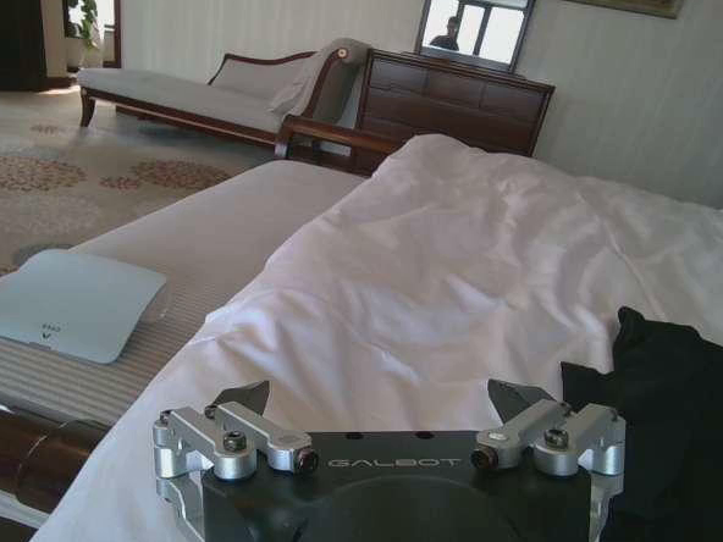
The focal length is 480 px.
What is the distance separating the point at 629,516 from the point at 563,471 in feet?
0.779

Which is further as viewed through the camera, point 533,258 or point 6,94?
point 6,94

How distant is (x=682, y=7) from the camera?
2999mm

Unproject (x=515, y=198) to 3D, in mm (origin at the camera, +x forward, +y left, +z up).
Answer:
(1058, -336, 158)

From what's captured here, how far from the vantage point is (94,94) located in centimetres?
324.0

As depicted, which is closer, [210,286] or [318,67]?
[210,286]

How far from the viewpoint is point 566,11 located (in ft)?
10.283

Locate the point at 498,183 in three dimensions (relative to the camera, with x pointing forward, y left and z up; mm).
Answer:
(1223, -346, 220)

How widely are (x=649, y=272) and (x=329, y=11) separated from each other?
3330 millimetres

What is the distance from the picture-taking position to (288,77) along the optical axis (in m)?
3.525

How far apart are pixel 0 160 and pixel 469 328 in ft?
9.197

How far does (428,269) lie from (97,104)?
415.5cm

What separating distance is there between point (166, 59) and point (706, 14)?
3736 mm

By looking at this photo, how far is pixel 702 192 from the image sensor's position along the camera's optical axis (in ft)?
10.928

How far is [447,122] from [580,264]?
251.9 cm

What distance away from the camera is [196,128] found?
3269 mm

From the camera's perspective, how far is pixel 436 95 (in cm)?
302.7

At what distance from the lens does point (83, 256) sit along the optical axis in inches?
26.32

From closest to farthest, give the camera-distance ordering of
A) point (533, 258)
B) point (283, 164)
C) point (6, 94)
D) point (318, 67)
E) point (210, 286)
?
1. point (533, 258)
2. point (210, 286)
3. point (283, 164)
4. point (318, 67)
5. point (6, 94)

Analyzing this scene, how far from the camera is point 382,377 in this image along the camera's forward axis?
39.6 centimetres

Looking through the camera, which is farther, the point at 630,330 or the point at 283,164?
the point at 283,164

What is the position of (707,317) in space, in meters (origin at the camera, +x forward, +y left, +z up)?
(0.642, -0.460, -0.063)

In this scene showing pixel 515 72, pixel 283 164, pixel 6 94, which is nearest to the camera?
pixel 283 164
